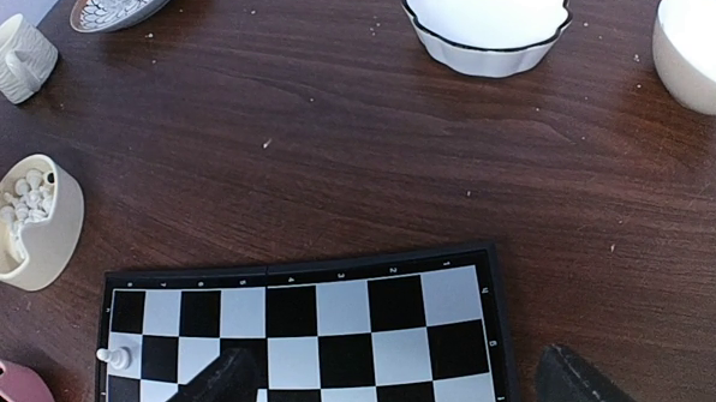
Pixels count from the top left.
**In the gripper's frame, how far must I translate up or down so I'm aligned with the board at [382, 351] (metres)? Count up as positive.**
-0.098

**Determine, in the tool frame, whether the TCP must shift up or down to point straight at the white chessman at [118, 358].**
down

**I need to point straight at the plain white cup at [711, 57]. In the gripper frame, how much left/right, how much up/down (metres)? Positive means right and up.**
[+0.293, +0.057]

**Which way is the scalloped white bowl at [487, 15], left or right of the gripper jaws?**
right

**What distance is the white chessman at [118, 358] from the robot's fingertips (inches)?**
9.5

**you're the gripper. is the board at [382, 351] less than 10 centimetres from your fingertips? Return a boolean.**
False

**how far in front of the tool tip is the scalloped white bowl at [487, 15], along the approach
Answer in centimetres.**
31.0

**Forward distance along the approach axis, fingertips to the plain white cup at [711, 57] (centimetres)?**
23.8

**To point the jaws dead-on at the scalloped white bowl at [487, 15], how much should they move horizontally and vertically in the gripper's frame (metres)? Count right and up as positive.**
[+0.085, +0.066]

